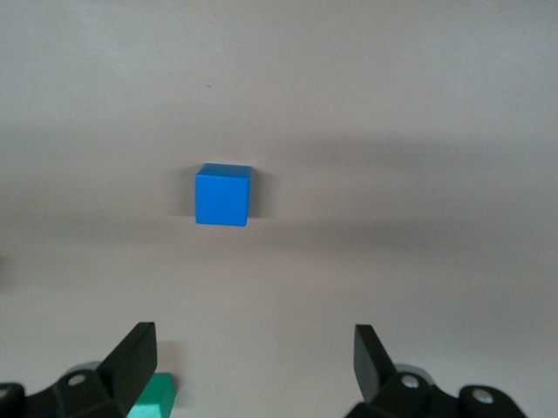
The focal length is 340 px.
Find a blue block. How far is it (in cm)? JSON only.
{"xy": [221, 183], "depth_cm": 31.2}
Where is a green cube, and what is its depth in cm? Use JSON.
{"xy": [153, 404], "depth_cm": 40.7}
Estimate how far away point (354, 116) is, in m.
0.344
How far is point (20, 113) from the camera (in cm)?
33.0
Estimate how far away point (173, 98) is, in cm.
33.2
